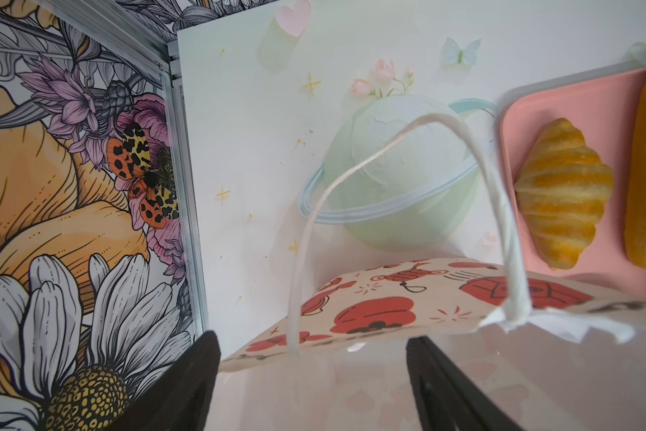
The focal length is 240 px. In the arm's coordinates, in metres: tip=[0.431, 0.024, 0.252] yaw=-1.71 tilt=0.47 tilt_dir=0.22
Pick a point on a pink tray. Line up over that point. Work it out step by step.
Pink tray: pixel (599, 103)
Where the gripper would land: (347, 242)
Error right in the image ≈ 0.288 m
Error up in the image ≈ 0.155 m
Image right, in the arm's axes = (cos(yaw), sin(yaw)) = (cos(-1.71), sin(-1.71)) = (-0.139, -0.990)
Image up, in the arm's axes = (-sin(yaw), cos(yaw)) = (0.990, -0.139)
Move = error right × image right + error up × image up = 0.288 × (-0.139, -0.990) + 0.155 × (0.990, -0.139) = (0.113, -0.307) m
Target = tip + move = (0.431, 0.024) + (0.113, -0.307) = (0.544, -0.283) m
Distance to move = √(0.113² + (-0.307)²) = 0.327 m
Lined up before moving (within 0.02 m)? 0.327 ≥ 0.02, so no
